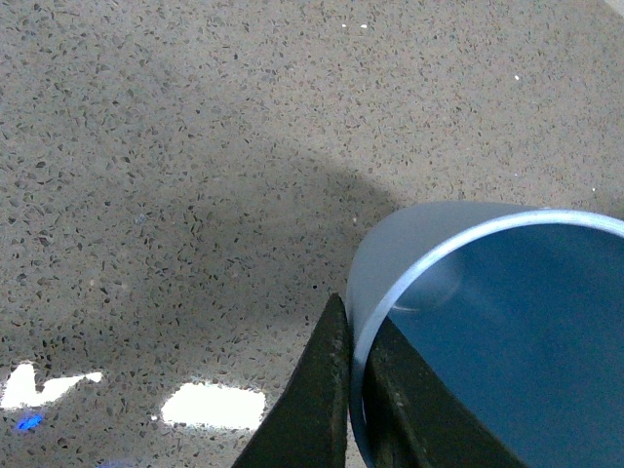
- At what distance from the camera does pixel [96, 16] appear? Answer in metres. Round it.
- It's about 0.16 m away.
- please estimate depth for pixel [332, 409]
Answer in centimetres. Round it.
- Looks like 6 cm.
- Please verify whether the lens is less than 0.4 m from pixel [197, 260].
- yes
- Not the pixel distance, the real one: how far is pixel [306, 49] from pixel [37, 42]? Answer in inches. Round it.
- Around 5 in.
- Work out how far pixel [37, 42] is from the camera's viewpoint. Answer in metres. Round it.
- Roughly 0.15 m from the viewpoint.
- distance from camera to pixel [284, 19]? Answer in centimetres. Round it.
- 19 cm from the camera.
